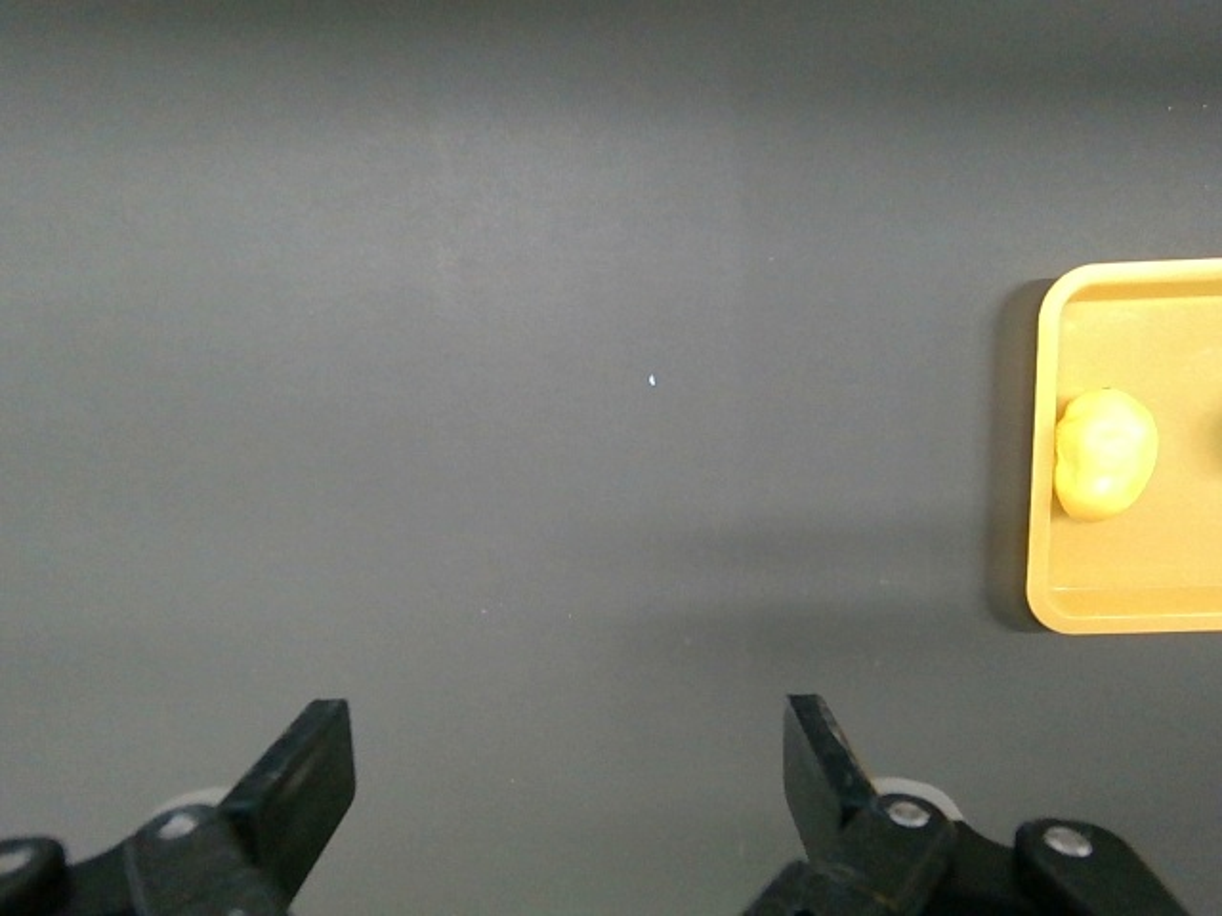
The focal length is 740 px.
What is the longest dimension of the potato near column 1104, row 453 (inches)? Return JSON. Answer: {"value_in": 3.6}
camera to the potato near column 1104, row 453 distance pls
(in inches) Return JSON. Answer: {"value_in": 19.4}
